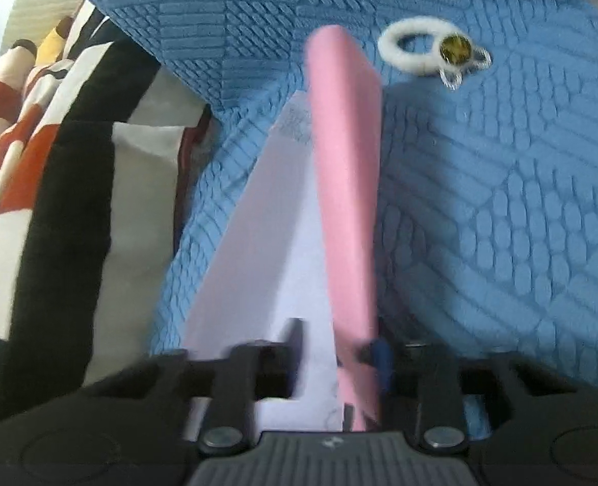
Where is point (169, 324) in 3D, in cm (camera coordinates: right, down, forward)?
(-11.9, 7.3, 32.2)

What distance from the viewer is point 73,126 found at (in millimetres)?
297

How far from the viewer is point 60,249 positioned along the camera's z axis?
276mm

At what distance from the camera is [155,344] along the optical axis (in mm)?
331

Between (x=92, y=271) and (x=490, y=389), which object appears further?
(x=92, y=271)

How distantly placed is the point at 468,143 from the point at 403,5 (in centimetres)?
12.6

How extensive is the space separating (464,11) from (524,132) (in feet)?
0.367

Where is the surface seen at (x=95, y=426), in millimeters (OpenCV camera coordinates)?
(-37, 33, 55)

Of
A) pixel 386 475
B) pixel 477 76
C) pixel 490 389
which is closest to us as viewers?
pixel 386 475

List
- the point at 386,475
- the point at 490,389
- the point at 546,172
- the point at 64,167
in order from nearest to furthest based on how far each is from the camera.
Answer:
1. the point at 386,475
2. the point at 490,389
3. the point at 546,172
4. the point at 64,167

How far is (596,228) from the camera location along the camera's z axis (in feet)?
0.375

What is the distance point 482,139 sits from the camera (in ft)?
0.552

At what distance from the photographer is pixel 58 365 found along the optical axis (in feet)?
0.849

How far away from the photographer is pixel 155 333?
13.22 inches

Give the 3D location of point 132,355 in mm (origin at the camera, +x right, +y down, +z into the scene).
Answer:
(-159, 105, 319)

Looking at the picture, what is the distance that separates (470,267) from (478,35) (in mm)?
151

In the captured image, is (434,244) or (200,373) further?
(434,244)

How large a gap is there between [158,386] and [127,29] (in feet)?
1.095

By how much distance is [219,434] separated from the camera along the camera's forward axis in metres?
0.057

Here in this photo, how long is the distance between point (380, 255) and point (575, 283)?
9.8 centimetres

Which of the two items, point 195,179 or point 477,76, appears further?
point 195,179

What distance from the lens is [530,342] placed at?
12.3 cm

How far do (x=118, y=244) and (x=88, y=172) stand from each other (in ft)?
0.232
